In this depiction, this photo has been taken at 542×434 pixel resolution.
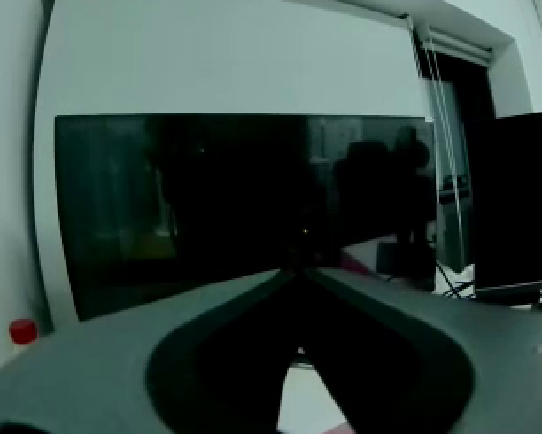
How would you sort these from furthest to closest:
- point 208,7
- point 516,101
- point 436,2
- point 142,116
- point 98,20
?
point 516,101 > point 436,2 > point 208,7 > point 98,20 > point 142,116

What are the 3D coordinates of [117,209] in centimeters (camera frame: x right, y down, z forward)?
(-18.3, -0.1, 30.5)

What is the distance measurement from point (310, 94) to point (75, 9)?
699 mm

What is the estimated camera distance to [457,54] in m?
1.011

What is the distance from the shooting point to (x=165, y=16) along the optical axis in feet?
1.796

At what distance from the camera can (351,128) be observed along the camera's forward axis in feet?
1.270

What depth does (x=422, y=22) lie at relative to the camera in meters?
0.856

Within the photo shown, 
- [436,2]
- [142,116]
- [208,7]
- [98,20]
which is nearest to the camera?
[142,116]

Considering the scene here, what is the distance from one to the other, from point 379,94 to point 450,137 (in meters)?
0.958

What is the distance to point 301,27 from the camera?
679 mm

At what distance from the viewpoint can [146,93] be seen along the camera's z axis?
56.7 cm

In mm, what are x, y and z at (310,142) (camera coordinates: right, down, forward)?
(57, -104, 368)

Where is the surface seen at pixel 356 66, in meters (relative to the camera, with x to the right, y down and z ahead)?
(0.288, -0.489, 0.761)

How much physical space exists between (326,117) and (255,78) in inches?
15.03

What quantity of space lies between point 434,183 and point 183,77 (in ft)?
2.054

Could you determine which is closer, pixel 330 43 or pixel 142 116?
pixel 142 116

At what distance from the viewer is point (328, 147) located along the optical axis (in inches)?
14.90

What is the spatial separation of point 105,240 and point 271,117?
26.4 centimetres

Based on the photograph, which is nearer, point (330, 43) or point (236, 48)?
point (236, 48)

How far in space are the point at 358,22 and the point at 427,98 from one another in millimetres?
849

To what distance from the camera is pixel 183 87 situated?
23.42 inches

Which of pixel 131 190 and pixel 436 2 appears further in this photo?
pixel 436 2

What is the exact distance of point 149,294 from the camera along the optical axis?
0.337m
